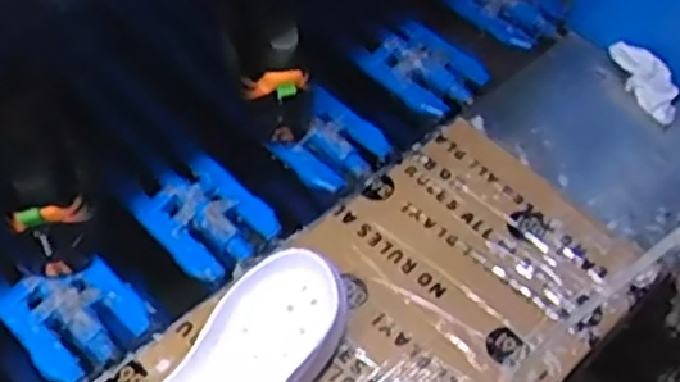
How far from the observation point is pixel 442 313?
0.682m

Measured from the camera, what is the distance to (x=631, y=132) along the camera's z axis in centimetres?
81.4

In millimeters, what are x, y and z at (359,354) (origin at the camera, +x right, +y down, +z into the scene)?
(15, 127, 656)

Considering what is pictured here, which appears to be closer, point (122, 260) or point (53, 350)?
point (53, 350)

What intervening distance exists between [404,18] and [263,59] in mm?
277

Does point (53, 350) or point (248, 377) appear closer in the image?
point (248, 377)

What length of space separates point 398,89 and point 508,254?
10.29 inches

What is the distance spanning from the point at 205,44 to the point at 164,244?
0.722 feet

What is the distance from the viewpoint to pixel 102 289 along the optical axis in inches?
28.85

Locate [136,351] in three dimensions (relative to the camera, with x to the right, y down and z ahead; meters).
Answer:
(-0.157, 0.124, 0.660)

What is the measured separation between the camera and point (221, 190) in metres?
0.807

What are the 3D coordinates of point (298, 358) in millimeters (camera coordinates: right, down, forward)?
(-31, 123, 625)

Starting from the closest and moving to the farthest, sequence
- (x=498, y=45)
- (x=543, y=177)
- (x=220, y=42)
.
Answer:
(x=543, y=177)
(x=220, y=42)
(x=498, y=45)

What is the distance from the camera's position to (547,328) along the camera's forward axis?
66.8 centimetres

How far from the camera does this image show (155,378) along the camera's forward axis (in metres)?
0.644

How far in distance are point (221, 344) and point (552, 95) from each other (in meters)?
0.410

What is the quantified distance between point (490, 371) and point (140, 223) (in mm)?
349

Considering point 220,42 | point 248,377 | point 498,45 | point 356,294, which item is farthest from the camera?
point 498,45

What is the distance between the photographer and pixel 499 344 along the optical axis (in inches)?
26.25

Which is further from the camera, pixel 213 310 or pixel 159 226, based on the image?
pixel 159 226

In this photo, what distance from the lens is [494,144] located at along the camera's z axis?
2.601ft

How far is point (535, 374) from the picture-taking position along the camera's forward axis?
0.652 metres

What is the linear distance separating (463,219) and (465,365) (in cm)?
14.0
